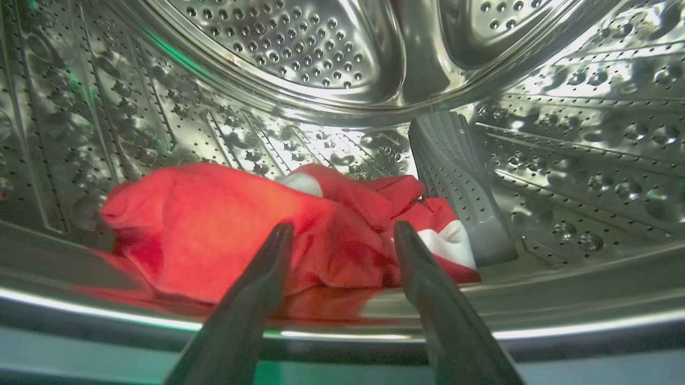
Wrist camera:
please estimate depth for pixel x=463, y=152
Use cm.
~22.3 centimetres
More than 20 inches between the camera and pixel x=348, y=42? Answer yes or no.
No
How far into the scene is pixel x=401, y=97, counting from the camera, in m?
~0.307 metres
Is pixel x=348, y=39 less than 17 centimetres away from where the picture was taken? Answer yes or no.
No
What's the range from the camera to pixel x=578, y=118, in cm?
~20.1 centimetres
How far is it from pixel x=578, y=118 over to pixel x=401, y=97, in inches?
~6.7 inches
